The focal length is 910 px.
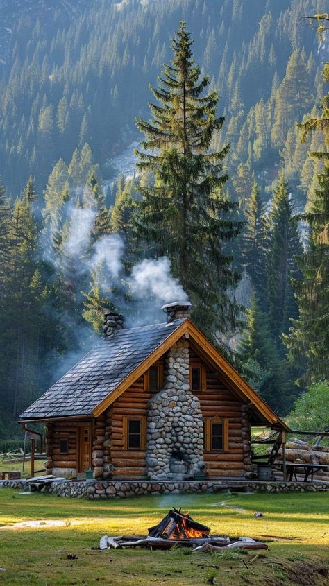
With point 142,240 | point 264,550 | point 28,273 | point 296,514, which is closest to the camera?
point 264,550

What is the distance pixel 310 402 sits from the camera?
41.8 meters

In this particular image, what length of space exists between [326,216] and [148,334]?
13.0 m

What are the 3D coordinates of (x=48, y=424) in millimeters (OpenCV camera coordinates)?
(-4236, 4780, 33188)

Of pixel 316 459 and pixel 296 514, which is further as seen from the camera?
pixel 316 459

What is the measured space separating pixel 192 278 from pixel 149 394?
10.4 m

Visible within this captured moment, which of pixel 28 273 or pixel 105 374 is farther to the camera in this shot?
pixel 28 273

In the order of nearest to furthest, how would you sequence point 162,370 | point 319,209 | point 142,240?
point 162,370 < point 142,240 < point 319,209

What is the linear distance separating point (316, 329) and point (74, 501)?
19.0 metres

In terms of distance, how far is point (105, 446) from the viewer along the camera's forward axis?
29.7m

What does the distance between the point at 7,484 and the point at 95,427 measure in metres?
5.32

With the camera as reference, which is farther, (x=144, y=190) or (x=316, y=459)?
(x=144, y=190)

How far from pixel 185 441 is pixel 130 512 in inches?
302

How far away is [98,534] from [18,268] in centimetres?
6220

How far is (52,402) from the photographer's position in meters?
32.4

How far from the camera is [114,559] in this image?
14.5 meters

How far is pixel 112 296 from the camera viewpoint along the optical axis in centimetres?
6512

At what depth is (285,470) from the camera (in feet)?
102

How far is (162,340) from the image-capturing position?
31094 millimetres

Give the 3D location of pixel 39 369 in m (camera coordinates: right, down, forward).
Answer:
(-10.24, 6.33, 74.88)

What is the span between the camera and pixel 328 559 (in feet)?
50.8

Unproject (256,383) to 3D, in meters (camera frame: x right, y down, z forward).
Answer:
(6.51, 6.44, 64.50)

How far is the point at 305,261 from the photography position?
43094mm
